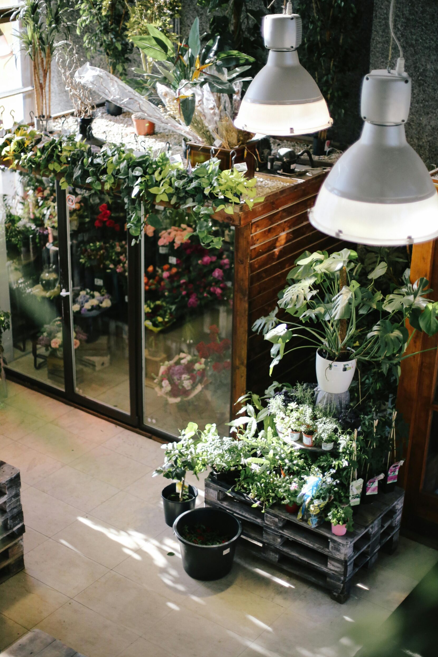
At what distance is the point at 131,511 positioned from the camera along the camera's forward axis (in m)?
5.36

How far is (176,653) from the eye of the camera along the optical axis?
4.21 metres

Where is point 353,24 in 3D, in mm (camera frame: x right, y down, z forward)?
(904, -2039, 5156)

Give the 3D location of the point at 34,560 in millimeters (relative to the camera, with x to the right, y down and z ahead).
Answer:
(-1174, 1472, 4892)

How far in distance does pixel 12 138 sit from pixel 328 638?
13.2 ft

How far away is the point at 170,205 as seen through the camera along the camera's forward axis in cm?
518

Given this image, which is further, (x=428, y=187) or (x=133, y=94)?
(x=133, y=94)

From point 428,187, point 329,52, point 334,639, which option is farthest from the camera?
point 329,52

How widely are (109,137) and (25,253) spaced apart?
1353 millimetres

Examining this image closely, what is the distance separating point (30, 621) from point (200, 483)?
168 cm

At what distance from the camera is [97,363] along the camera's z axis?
6.34 m

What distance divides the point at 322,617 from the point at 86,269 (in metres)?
3.16

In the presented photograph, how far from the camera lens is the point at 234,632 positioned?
14.3 ft

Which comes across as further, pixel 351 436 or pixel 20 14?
pixel 20 14

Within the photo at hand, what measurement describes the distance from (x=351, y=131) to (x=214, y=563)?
3.15 metres

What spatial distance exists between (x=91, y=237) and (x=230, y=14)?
6.36 ft

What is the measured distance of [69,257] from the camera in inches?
243

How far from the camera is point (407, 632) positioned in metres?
4.23

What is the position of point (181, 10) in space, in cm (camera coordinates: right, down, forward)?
(-29, -243, 589)

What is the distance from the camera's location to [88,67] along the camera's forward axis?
5085mm

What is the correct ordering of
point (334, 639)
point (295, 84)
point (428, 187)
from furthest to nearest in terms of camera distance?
point (334, 639) → point (295, 84) → point (428, 187)

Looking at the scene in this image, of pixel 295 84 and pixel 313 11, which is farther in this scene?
pixel 313 11

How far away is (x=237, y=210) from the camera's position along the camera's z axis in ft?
15.8
